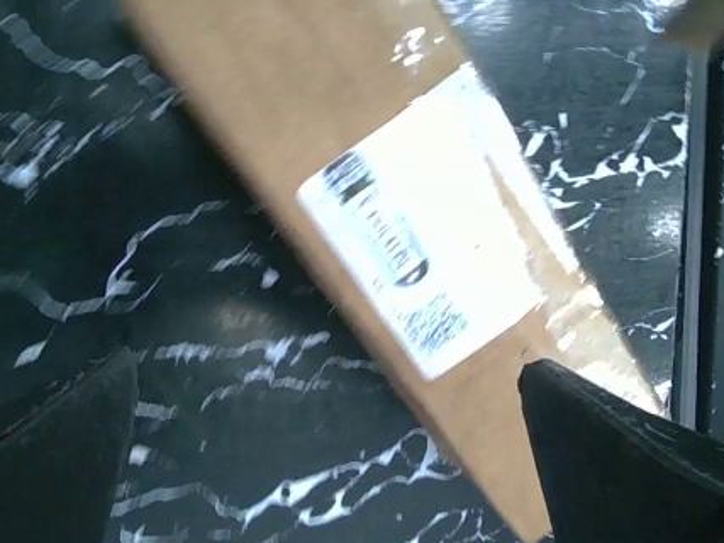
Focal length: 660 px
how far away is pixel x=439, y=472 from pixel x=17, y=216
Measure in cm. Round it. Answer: Approx. 21 cm
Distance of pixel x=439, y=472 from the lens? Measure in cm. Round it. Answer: Approx. 31 cm
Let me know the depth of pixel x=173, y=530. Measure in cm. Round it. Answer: Approx. 28 cm
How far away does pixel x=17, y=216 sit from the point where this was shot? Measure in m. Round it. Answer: Approx. 0.23 m
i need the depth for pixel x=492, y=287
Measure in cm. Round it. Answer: Approx. 21 cm
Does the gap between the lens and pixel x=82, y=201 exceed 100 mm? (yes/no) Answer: Yes
